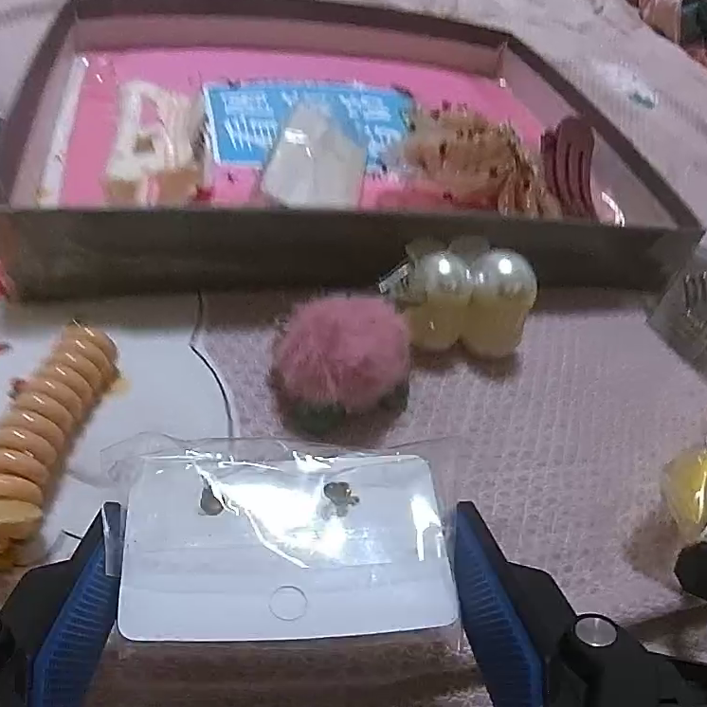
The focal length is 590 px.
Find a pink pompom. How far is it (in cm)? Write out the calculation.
Pixel: (343, 362)
Edge pixels: (319, 298), (358, 417)
Size in pixels = √((358 − 319)² + (417 − 298)²) = 125 px
Real size ≈ 3.4 cm
Depth = focal length × real size / size in pixels = 590 × 3.4 / 125 = 16.0 cm
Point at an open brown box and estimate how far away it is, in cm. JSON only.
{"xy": [343, 262], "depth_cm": 19.6}
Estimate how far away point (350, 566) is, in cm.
10.6
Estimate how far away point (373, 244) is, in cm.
18.9
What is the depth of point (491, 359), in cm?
19.4
